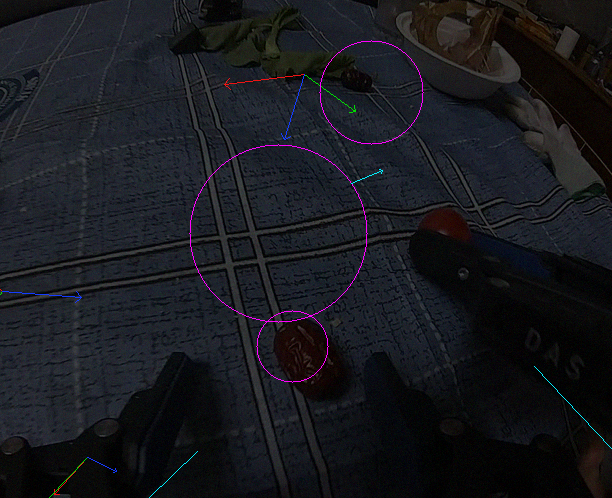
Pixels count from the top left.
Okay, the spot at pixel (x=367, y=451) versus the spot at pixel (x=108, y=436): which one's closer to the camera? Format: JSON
{"value": "spot at pixel (x=108, y=436)"}
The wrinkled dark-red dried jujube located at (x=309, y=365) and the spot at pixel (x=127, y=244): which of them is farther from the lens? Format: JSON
{"value": "spot at pixel (x=127, y=244)"}
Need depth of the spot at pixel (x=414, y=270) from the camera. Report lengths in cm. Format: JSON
{"value_cm": 16.9}
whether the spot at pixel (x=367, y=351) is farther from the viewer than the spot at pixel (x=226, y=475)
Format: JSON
{"value": true}
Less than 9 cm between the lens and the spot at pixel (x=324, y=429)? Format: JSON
{"value": false}
